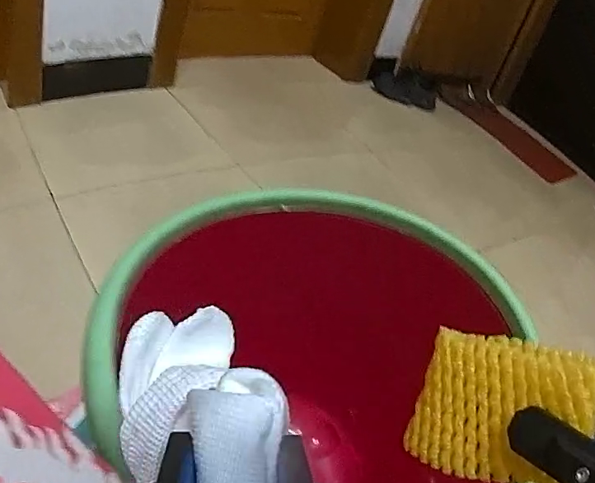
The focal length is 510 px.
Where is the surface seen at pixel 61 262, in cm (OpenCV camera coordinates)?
(-46.0, 3.1, 91.8)

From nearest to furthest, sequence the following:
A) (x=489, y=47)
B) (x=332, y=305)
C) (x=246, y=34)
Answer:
1. (x=332, y=305)
2. (x=246, y=34)
3. (x=489, y=47)

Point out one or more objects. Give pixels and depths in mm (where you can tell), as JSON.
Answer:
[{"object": "yellow foam net", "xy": [497, 409]}, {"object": "white cloth", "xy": [217, 434], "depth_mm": 108}]

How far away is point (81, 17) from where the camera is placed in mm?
1246

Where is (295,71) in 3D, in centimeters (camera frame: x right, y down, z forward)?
(0.3, -69.0, 197.9)

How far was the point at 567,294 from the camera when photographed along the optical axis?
4.604ft

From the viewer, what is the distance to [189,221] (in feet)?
0.925

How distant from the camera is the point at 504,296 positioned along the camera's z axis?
0.288m

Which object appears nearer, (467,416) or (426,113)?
(467,416)

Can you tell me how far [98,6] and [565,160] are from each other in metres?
2.243

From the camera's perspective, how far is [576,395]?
0.159m

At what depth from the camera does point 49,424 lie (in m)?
0.144

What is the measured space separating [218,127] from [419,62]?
1188mm

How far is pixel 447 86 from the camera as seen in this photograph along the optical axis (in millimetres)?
2296

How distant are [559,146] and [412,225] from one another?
2.532m

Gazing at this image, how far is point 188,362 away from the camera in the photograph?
0.461 feet

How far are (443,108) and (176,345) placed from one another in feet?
7.469

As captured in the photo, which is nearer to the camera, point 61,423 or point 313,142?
point 61,423
